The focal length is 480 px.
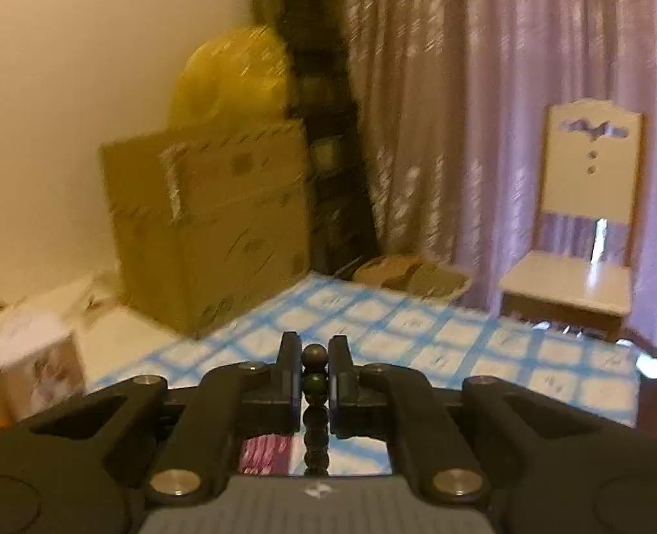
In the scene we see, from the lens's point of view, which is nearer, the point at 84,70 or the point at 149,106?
the point at 84,70

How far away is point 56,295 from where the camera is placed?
1104 millimetres

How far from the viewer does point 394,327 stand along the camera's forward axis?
983 mm

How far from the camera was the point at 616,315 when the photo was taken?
3.633ft

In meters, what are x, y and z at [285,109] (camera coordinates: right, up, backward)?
(-0.133, 0.487, -1.429)

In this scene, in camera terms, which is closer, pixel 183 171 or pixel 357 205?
pixel 183 171

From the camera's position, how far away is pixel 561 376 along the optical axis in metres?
0.773

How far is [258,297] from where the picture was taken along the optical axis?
3.552 feet

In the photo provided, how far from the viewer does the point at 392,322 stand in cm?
100.6

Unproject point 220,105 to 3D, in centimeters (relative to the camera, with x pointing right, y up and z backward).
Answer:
(-30.2, 44.7, -126.1)

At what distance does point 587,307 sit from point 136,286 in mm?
1127

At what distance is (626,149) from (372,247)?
1126 millimetres

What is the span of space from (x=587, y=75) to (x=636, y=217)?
501 millimetres

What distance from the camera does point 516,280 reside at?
4.358 ft

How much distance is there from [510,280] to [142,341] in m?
0.996

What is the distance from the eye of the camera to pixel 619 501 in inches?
2.02

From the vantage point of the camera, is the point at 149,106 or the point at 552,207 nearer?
the point at 149,106

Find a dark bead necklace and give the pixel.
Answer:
(314, 415)
